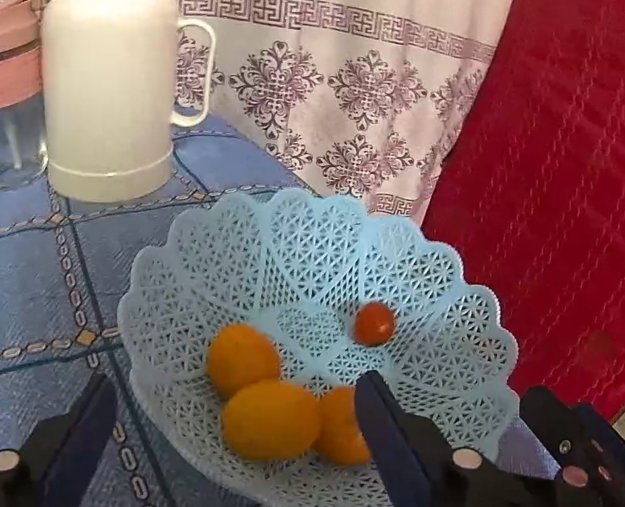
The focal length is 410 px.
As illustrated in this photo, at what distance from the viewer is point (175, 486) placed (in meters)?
0.158

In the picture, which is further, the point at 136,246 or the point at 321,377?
the point at 136,246

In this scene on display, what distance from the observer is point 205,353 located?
21.5 centimetres

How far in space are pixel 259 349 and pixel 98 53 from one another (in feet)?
0.803

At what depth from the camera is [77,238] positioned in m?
0.263

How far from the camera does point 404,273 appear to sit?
0.278 metres

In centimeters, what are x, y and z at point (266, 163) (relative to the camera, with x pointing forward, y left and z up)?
(44.0, 4.9, 10.0)

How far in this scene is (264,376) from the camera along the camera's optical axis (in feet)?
0.627

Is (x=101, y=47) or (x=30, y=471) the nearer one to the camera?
(x=30, y=471)

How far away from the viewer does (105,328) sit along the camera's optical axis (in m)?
0.213

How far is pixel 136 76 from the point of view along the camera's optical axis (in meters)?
0.276

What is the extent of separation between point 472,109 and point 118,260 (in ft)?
3.240

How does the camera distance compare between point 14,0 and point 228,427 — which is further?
point 14,0

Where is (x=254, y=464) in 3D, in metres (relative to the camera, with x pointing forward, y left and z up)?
(0.157, 0.022, -0.091)

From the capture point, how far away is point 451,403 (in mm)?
211

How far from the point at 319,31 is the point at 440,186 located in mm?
588

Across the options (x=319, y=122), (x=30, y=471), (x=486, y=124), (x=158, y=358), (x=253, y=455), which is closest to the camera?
(x=30, y=471)

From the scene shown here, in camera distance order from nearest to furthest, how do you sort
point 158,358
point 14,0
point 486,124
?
point 158,358 < point 14,0 < point 486,124

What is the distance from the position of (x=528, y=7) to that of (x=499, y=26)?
0.347ft

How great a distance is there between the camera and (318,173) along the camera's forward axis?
78.2 cm

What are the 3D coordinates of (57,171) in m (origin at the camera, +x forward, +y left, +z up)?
(0.302, 0.222, 0.076)

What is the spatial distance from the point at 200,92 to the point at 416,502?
0.612 meters

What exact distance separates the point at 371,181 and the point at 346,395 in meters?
0.650
